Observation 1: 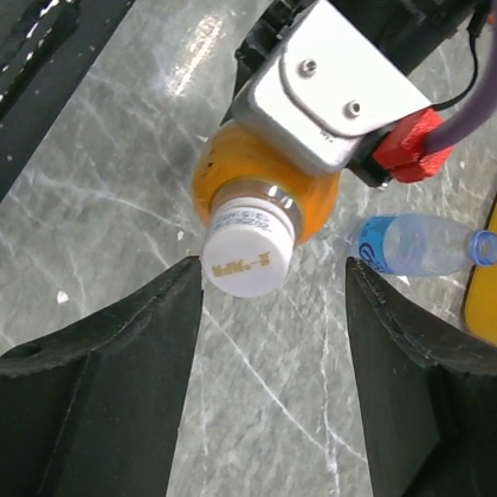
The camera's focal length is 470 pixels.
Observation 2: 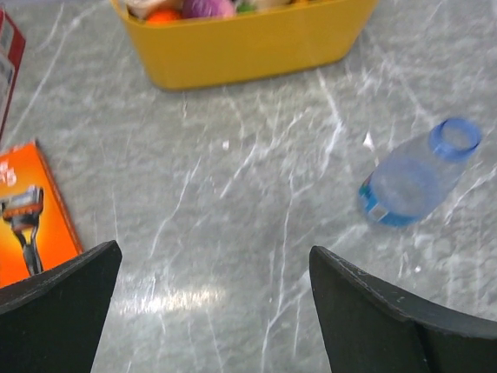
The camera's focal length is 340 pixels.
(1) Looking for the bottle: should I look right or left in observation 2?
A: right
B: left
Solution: A
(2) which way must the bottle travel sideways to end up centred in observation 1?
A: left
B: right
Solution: A
